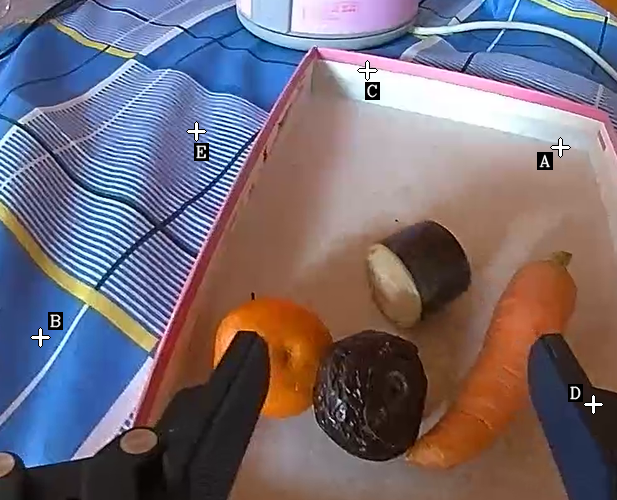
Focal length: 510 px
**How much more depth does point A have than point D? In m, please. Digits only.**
0.196

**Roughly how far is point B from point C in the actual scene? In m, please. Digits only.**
0.225

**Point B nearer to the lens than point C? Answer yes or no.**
yes

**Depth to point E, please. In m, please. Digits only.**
0.273

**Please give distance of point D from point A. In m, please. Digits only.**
0.238

